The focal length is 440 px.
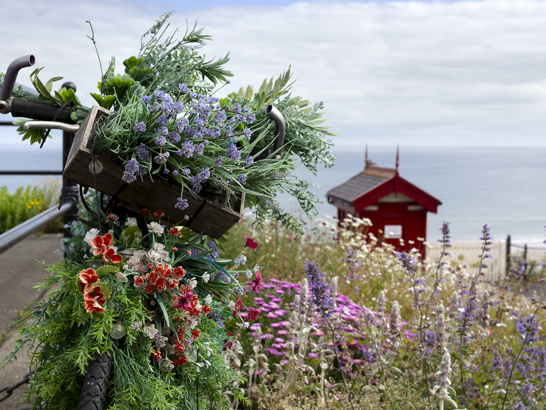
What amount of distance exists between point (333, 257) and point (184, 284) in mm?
4668

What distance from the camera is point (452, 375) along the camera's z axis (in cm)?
226

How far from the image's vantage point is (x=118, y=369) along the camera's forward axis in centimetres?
120

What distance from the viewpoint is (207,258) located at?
1467mm

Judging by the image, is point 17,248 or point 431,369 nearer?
point 431,369

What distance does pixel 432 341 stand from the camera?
7.60 ft

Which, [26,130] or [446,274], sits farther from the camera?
[446,274]

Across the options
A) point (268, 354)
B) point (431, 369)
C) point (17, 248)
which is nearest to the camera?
point (431, 369)

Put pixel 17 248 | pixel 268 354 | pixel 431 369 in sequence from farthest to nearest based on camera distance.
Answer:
pixel 17 248 → pixel 268 354 → pixel 431 369

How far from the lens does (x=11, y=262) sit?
18.6ft

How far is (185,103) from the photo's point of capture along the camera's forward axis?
144cm

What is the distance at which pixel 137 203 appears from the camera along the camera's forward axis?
1.39m

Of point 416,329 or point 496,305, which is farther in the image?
point 496,305

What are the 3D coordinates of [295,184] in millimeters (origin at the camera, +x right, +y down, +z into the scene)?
(84, -77, 1634)

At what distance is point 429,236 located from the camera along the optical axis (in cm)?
4544

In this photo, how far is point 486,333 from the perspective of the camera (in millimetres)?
2755

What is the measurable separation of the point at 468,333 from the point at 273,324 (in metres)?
1.24

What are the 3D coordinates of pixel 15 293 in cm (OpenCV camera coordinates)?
(-264, 91, 466)

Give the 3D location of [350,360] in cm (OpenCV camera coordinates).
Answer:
(42, 83, 237)

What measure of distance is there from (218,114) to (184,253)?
1.50 feet

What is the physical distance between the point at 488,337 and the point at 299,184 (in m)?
2.07

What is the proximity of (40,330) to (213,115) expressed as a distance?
2.52 feet

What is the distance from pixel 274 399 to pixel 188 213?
1244 millimetres
